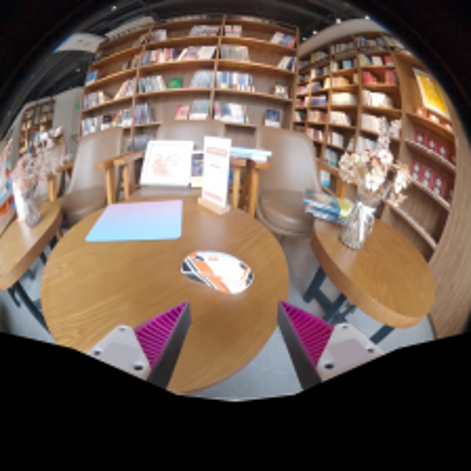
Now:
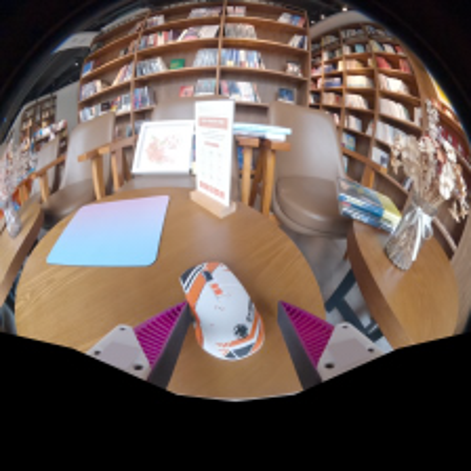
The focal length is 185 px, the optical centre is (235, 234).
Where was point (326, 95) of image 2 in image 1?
[312, 113]
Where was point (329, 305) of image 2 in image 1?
[308, 296]
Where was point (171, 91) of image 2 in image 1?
[168, 109]
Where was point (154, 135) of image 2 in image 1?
[159, 152]
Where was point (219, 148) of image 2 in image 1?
[220, 169]
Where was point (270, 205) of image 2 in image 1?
[254, 212]
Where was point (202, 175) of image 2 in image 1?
[207, 187]
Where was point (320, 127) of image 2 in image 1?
[299, 147]
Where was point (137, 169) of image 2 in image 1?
[144, 180]
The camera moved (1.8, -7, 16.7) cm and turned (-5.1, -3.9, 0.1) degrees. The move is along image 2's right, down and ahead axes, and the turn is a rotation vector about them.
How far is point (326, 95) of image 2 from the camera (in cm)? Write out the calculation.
Match in image 1: (312, 113)
Lens distortion: too large to triangulate
Depth ≈ 217.2 cm
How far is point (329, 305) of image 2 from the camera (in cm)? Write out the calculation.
Match in image 1: (308, 296)
Lens distortion: too large to triangulate
Depth ≈ 69.7 cm
